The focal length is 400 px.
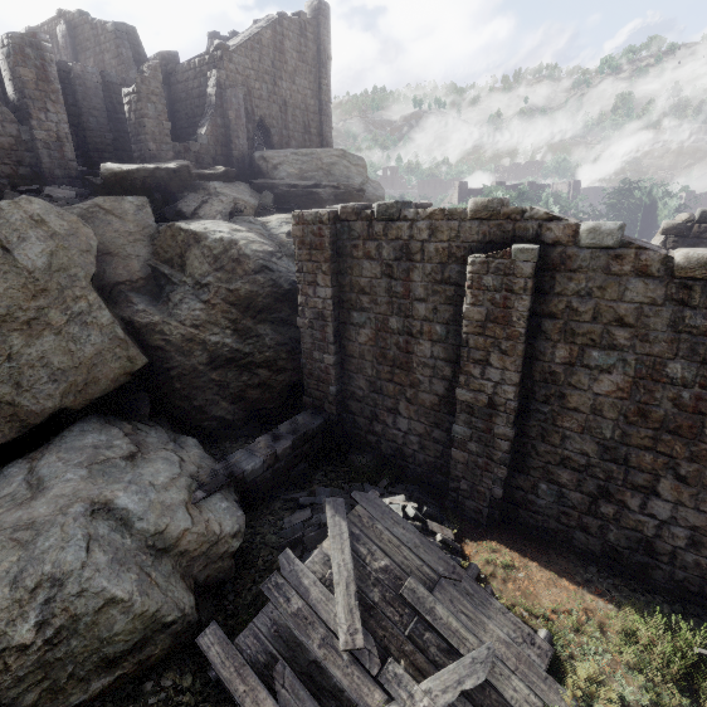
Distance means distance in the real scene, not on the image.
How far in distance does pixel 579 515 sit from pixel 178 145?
2214 centimetres

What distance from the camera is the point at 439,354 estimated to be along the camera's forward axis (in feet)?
32.8

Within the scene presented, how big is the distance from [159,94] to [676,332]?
845 inches

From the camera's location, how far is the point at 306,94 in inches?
1073

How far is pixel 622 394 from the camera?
8.03m

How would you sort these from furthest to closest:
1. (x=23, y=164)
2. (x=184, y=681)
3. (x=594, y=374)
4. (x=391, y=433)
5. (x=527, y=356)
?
(x=23, y=164), (x=391, y=433), (x=527, y=356), (x=594, y=374), (x=184, y=681)

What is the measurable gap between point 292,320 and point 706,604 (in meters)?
11.9

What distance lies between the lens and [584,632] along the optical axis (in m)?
7.76

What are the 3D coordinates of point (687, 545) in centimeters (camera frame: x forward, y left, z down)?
(821, -647, 371)

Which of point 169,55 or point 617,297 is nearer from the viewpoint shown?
point 617,297

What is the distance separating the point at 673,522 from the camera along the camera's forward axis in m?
8.22

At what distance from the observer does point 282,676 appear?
249 inches

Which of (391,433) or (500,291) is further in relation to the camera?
(391,433)

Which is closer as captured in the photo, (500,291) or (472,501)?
(500,291)

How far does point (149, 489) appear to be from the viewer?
28.2 feet

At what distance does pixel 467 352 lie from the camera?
30.0ft

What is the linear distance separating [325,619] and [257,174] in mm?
22069

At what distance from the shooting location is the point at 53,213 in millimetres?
11286

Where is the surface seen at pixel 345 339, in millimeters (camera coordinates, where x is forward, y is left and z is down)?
(11656, 251, -432)

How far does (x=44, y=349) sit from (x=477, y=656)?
1195cm

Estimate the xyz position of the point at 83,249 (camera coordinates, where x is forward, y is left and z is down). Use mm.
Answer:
(11603, 8060, -3105)

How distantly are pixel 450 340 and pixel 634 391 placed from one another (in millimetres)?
3668

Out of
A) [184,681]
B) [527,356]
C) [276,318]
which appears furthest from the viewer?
[276,318]
